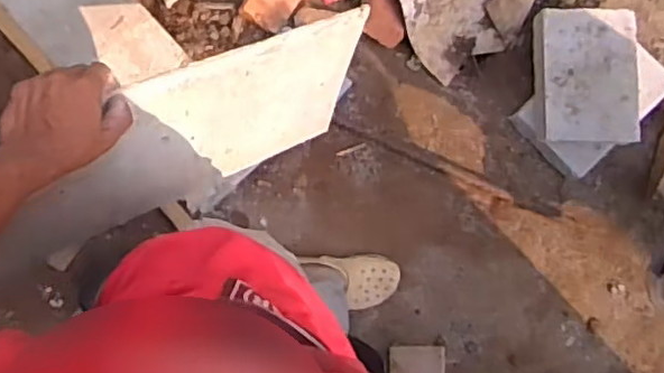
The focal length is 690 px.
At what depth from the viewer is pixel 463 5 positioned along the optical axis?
1506 millimetres

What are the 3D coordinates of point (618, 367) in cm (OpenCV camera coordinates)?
(58.4, 36.8, 145.3)

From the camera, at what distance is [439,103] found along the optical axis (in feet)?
5.113

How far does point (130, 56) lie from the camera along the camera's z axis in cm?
134.4

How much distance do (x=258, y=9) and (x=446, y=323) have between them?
0.769 metres

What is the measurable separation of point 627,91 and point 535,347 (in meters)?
0.564

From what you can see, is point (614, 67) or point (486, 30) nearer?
point (614, 67)

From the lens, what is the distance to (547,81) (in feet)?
4.843

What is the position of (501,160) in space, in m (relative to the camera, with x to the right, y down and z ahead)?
(0.391, -0.062, 1.605)

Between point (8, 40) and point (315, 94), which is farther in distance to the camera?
point (8, 40)

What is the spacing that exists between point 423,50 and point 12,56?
0.850 metres

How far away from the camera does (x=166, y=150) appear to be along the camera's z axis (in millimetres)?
785

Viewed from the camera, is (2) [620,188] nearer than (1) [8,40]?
No

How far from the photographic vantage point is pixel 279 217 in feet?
4.642

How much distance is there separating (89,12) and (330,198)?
618 mm

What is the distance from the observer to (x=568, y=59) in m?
1.436

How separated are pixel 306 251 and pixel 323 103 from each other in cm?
54.6

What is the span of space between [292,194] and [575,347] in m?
0.666

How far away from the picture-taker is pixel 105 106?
0.649 metres

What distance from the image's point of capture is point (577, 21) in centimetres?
141.4

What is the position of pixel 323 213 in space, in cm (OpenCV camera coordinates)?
(-1.9, 5.4, 144.9)

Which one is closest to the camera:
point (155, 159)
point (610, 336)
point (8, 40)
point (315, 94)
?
point (155, 159)

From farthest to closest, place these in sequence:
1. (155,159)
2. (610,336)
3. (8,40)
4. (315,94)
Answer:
(610,336) → (8,40) → (315,94) → (155,159)
